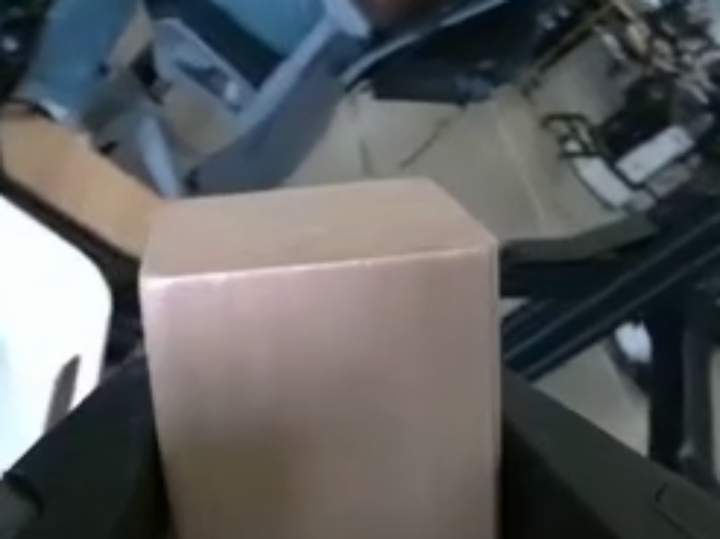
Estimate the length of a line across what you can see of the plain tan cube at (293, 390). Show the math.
Physical size ≈ 3.1 cm
Opposite edges: (157, 404), (498, 371)
Size in pixels = sqrt((498 - 157)^2 + (404 - 371)^2) = 343 px
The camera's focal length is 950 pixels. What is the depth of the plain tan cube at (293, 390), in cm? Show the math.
Distance = focal length * physical size / size in pixels = 950 * 3.1 / 343 = 8.6 cm
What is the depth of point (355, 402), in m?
0.086
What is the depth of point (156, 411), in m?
0.087
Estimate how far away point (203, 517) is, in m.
0.088
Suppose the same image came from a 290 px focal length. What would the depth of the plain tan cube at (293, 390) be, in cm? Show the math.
Distance = focal length * physical size / size in pixels = 290 * 3.1 / 343 = 2.6 cm
